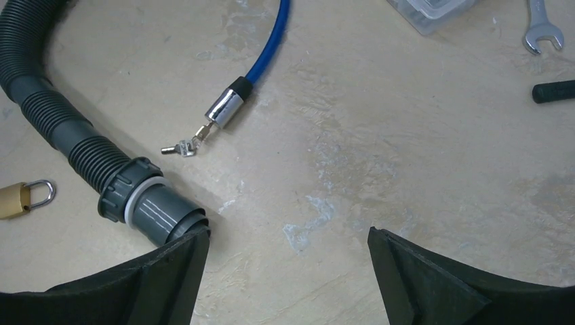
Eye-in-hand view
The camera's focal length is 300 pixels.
Query: How far left or right should I steer the arm to line up with the spanner at (540, 30)?
[A] right by 26.5cm
[B] left by 26.5cm
Result: [A] right by 26.5cm
Query: How far am I from the black handle at (552, 91), measured at the fingertips?
[A] 30.8cm
[B] 16.7cm
Result: [A] 30.8cm
Query: I want to know how far the spanner at (540, 30) is from the camera.
[A] 30.5cm
[B] 18.1cm
Result: [A] 30.5cm
